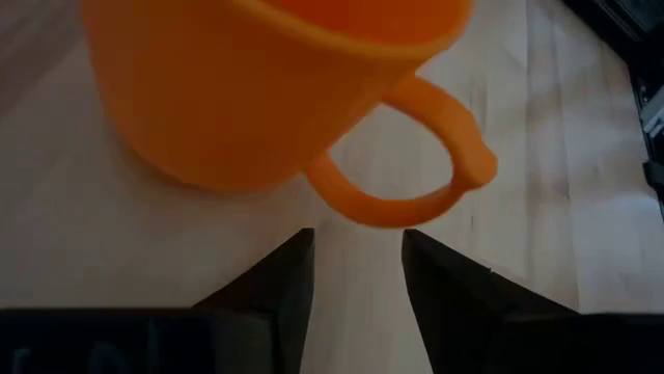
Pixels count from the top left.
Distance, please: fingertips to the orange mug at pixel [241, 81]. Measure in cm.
It's 6.8 cm.
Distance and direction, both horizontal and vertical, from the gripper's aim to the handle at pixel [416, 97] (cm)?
Shift 0.9 cm to the right and 4.9 cm up.
